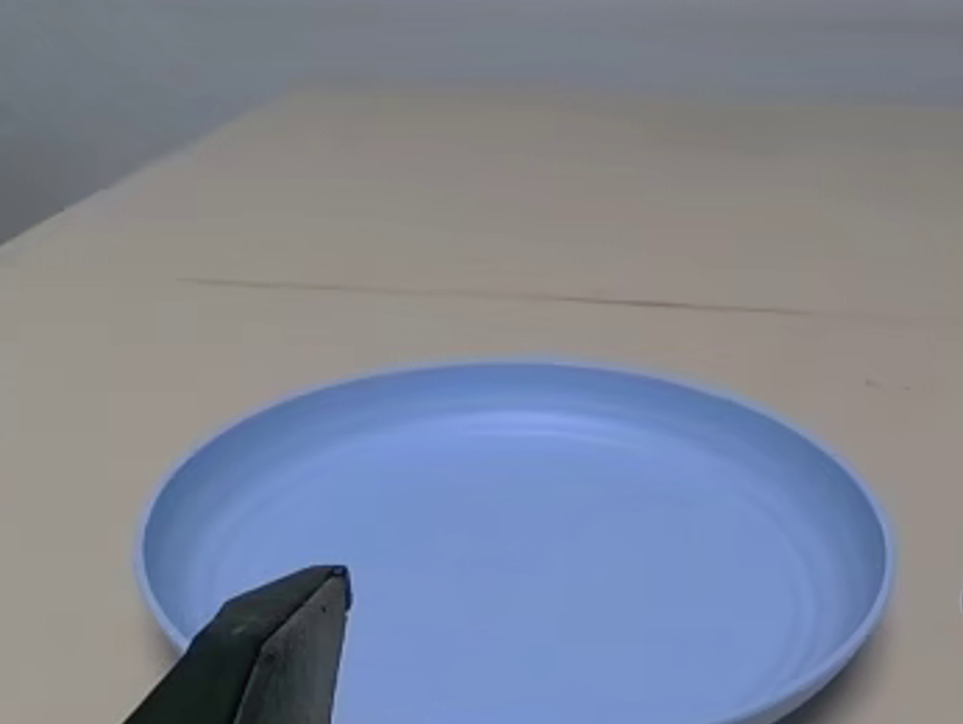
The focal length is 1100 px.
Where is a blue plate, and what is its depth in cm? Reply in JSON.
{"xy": [613, 569], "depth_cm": 29.0}
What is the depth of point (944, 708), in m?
0.25
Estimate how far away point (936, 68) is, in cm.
123.3
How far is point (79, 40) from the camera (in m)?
1.40
